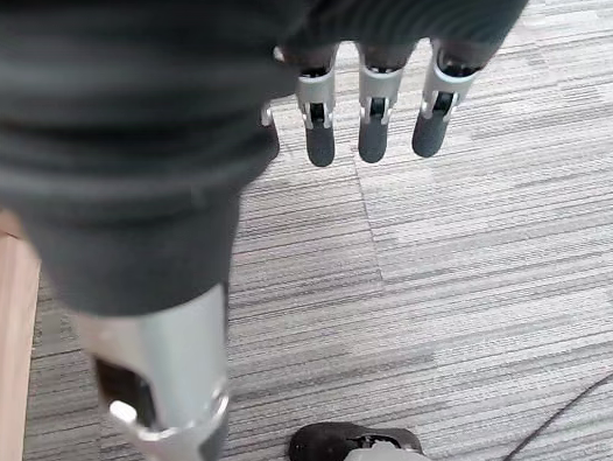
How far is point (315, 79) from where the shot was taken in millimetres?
151

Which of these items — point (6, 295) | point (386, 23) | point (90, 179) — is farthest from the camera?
point (6, 295)

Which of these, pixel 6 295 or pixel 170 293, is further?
pixel 6 295

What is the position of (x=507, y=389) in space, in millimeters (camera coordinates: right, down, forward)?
(270, 213, 484)

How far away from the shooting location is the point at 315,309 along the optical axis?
0.52 m

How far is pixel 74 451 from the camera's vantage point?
44.8 centimetres

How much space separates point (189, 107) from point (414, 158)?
604 mm

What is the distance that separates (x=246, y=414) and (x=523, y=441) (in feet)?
1.19

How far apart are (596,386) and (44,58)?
0.65 meters

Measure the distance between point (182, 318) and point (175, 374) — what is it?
1.5cm

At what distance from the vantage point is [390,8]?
79mm

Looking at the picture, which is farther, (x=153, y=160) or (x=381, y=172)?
(x=381, y=172)

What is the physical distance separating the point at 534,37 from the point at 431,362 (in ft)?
2.10

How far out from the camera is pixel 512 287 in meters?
0.54

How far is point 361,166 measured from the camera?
2.018 ft

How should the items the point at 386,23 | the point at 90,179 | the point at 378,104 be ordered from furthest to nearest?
1. the point at 378,104
2. the point at 386,23
3. the point at 90,179

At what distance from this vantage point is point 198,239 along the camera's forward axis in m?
0.07

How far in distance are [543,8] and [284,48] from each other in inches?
34.69

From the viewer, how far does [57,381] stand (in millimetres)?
473

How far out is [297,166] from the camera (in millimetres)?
613

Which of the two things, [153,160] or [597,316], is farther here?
[597,316]

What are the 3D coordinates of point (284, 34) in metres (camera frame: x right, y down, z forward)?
(-0.004, -0.033, 0.066)

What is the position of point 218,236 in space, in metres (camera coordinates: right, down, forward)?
(-0.018, 0.001, 0.076)
